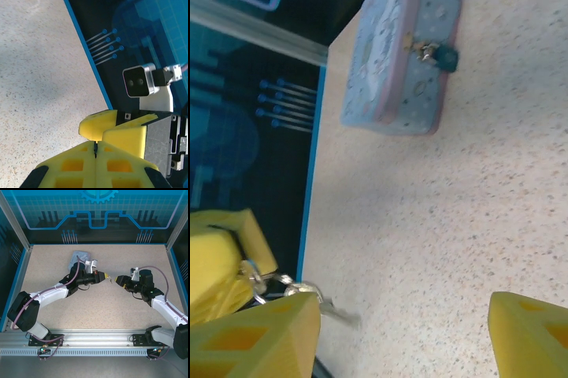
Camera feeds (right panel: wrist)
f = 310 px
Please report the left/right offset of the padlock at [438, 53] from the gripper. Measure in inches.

right 1.6in

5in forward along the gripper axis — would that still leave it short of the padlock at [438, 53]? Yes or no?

yes

